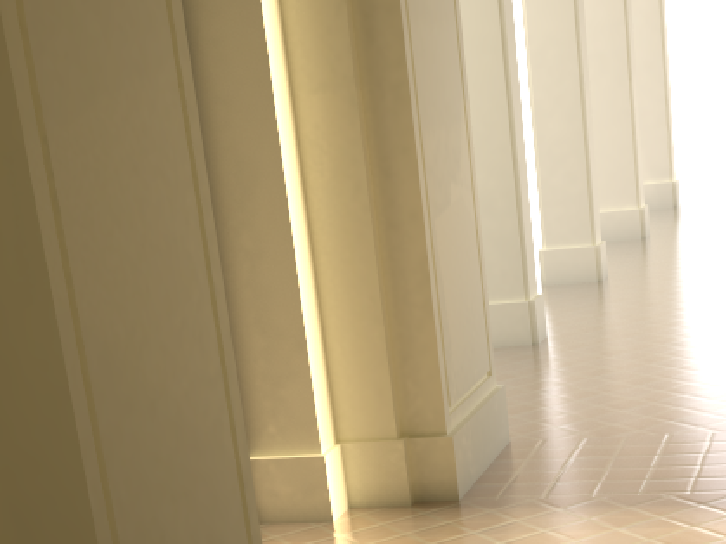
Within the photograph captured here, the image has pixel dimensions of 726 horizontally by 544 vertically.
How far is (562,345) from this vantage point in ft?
47.4

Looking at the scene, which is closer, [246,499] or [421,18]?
[246,499]

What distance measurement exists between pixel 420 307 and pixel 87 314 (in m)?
4.35

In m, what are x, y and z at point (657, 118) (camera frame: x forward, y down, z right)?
(25.39, -2.43, 4.78)

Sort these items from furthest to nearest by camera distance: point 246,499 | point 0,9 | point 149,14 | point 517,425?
1. point 517,425
2. point 246,499
3. point 149,14
4. point 0,9

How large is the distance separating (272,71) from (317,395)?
1.93 meters

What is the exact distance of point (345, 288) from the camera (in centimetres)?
951

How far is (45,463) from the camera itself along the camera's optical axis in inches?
207

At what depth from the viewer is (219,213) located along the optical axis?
30.8ft

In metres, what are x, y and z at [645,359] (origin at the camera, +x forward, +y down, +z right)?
(13.32, 0.76, 2.47)

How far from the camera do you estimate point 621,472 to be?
9766 mm

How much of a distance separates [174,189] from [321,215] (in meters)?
3.43

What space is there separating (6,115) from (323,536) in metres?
4.64

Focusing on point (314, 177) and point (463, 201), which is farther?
point (463, 201)

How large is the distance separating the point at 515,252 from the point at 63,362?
384 inches

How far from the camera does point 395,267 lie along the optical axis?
9.51m

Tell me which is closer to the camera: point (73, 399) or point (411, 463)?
point (73, 399)

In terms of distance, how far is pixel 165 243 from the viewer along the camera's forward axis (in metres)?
5.99

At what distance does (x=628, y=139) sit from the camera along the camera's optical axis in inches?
857

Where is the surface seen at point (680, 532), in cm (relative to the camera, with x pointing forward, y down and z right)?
(836, 144, 178)

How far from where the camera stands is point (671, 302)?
1617 cm

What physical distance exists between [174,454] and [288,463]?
3606 millimetres

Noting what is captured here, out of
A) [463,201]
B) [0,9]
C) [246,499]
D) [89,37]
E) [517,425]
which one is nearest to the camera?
[0,9]
